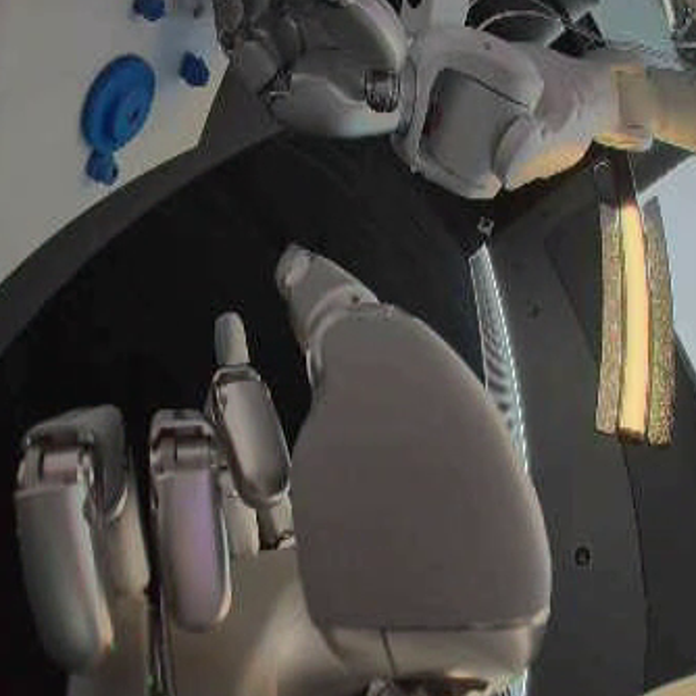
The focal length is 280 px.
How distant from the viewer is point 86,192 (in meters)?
0.148

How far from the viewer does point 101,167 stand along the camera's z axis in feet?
0.451

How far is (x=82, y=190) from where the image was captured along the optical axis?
142mm

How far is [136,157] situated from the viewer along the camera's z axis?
189mm

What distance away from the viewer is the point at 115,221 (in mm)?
224

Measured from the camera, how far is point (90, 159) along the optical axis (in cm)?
13.2
